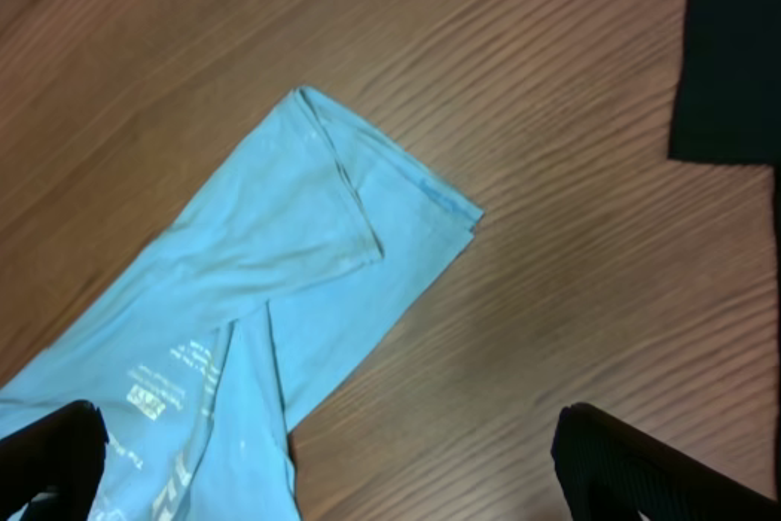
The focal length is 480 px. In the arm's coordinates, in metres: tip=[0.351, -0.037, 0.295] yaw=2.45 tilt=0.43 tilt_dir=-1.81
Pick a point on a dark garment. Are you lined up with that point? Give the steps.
Dark garment: pixel (741, 106)
Where the gripper would land: (405, 279)
Gap right in the picture ~ 0.228 m
Gap up in the picture ~ 0.124 m
Picture right, in the arm's axes = (cos(yaw), sin(yaw)) = (cos(2.45), sin(2.45)) = (-0.770, 0.638)
Picture up, in the arm's axes = (-sin(yaw), cos(yaw)) = (-0.638, -0.770)
Move = gap right * picture right + gap up * picture up = 0.228 * (-0.770, 0.638) + 0.124 * (-0.638, -0.770) = (-0.255, 0.050) m
Target = tip + move = (0.351, -0.037) + (-0.255, 0.050) = (0.096, 0.013) m
Distance to move = sqrt((-0.255)**2 + 0.050**2) = 0.260 m
Lined up (within 0.02 m)? 0.260 >= 0.02, so no
